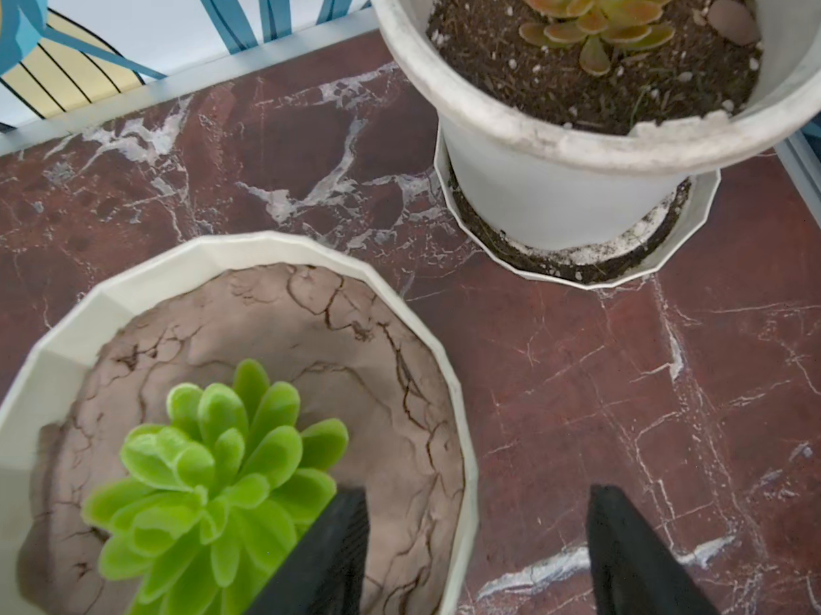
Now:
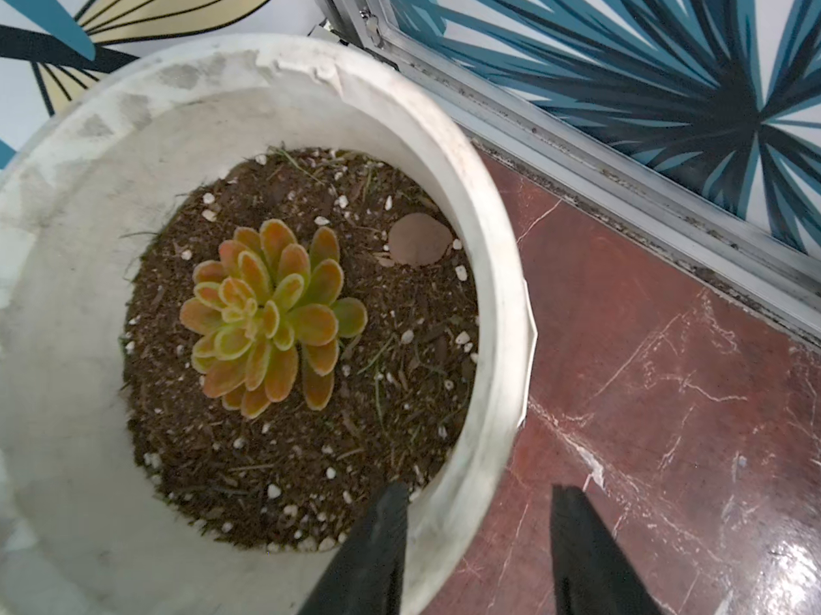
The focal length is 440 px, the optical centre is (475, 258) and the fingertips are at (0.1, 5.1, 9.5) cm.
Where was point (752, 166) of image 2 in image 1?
out of view
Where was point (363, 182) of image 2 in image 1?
out of view
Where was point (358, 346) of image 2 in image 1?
[640, 61]
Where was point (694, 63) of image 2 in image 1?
out of view
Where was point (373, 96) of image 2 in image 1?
out of view
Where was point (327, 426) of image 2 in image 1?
[583, 95]
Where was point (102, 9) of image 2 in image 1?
out of view
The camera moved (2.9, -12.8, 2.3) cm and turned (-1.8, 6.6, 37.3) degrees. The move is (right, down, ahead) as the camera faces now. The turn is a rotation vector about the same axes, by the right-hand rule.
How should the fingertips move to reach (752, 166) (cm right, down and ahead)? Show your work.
Same point in image 1: out of view, so can't triangulate
Depth: about 25.1 cm
Right of the camera: about 15.8 cm
Down from the camera: about -4.9 cm
Offset = (right, down, depth) - fingertips = (15.8, -4.9, 25.1) - (0.1, 5.1, 9.5) = (15.7, -10.0, 15.6) cm
Between the fingers? no
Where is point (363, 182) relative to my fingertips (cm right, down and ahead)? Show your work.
Same point in image 1: out of view, so can't triangulate
Depth: about 16.6 cm
Right of the camera: about -4.2 cm
Down from the camera: about -2.7 cm
Offset = (right, down, depth) - fingertips = (-4.2, -2.7, 16.6) - (0.1, 5.1, 9.5) = (-4.3, -7.8, 7.1) cm
Between the fingers? no
